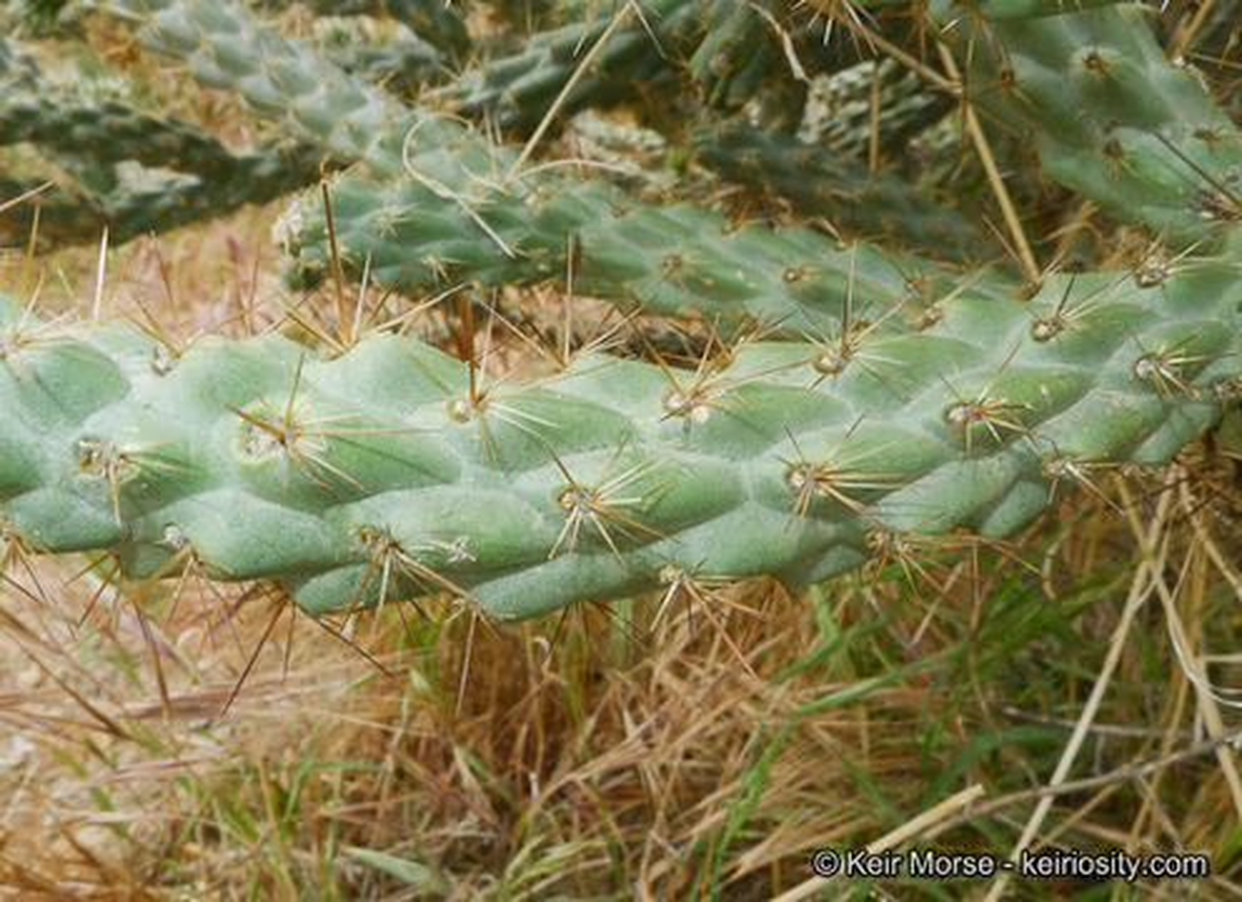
[INFO] sensor-to-cactus at pixel <840, 191> distance: 396 mm
